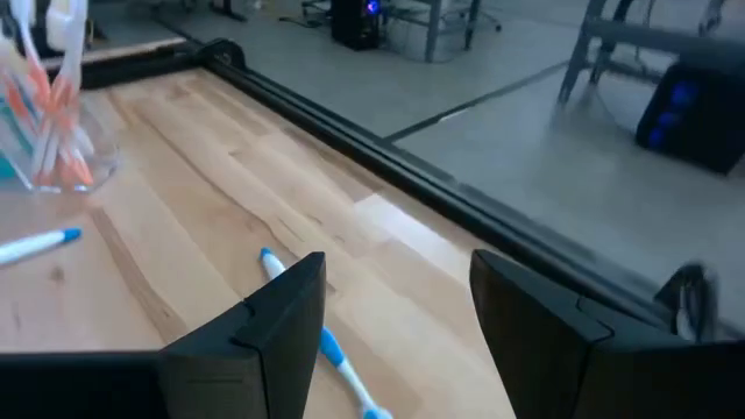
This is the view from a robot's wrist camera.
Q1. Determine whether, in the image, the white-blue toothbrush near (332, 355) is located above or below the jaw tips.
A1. The white-blue toothbrush near (332, 355) appears below the jaw tips in the image.

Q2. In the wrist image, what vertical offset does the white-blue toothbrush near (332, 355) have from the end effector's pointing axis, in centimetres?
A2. Target offset 11.3 centimeters down.

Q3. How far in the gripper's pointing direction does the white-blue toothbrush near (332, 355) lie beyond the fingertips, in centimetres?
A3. About 9.0 centimeters, forward only.

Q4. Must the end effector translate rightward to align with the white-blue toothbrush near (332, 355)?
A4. No.

